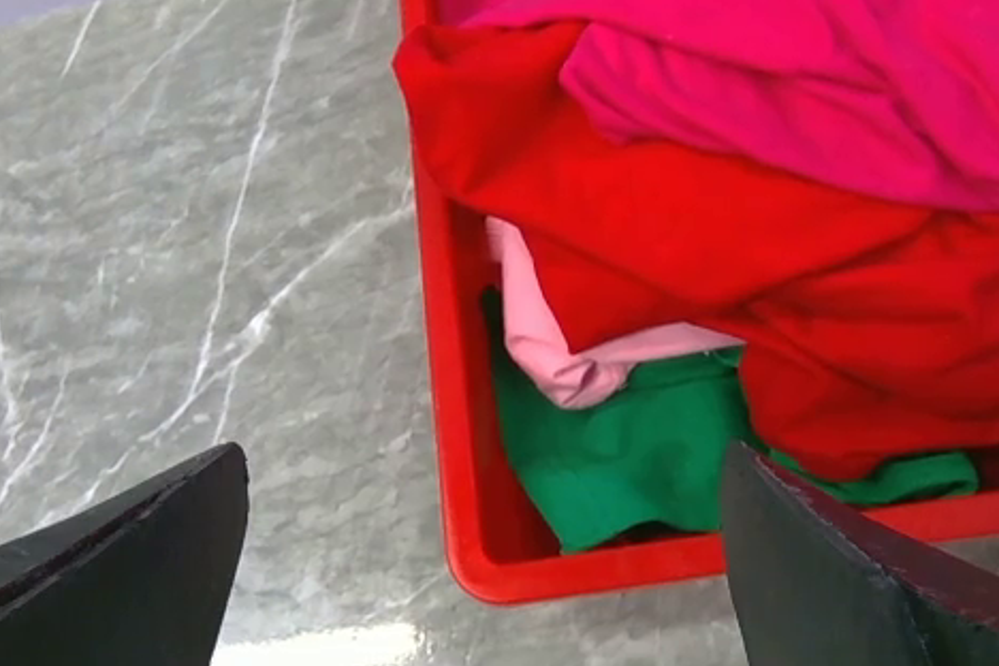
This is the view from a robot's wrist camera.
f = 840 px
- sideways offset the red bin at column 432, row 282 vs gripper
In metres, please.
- 0.027 metres left, more or less.
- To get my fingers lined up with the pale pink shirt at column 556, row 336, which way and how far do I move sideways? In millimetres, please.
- Approximately 24 millimetres right.
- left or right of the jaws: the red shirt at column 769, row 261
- Right!
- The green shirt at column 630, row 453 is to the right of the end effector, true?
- yes
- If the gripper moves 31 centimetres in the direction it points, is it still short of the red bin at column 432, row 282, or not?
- no
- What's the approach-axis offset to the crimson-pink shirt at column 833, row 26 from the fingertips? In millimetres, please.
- Still 208 millimetres.
